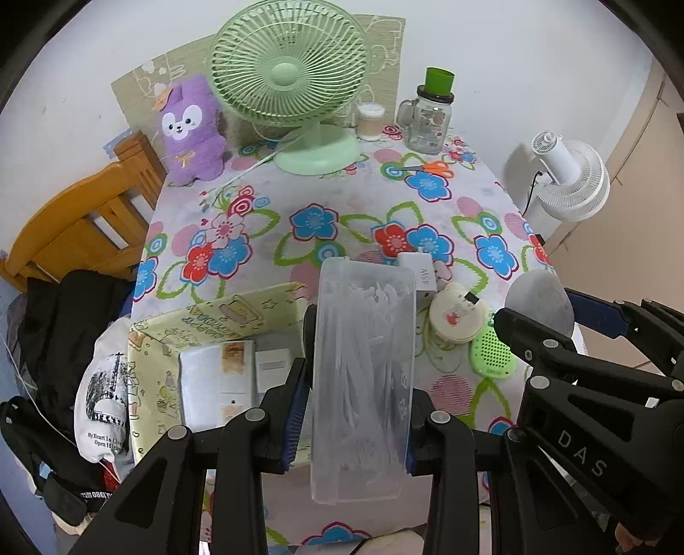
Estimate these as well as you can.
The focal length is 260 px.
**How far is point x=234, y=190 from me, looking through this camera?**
42.4 cm

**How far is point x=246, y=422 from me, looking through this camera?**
7.2 cm

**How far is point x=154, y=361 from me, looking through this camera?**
23.0 cm

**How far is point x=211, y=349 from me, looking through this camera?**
28.4 cm

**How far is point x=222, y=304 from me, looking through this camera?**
22.3 cm

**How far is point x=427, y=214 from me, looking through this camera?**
39.2 cm

